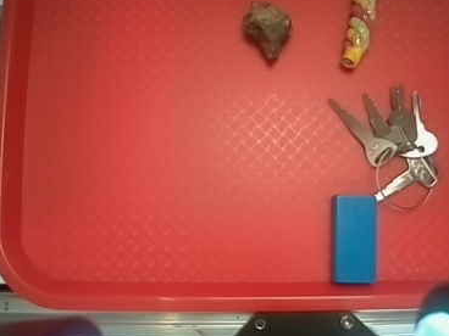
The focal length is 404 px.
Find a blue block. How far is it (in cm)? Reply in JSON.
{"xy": [354, 237], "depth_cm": 28.1}
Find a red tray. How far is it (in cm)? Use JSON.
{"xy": [145, 147], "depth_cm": 29.8}
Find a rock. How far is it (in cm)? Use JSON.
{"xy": [267, 30], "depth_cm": 27.5}
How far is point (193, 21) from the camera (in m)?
0.304
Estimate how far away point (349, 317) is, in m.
0.279
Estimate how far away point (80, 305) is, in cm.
27.9
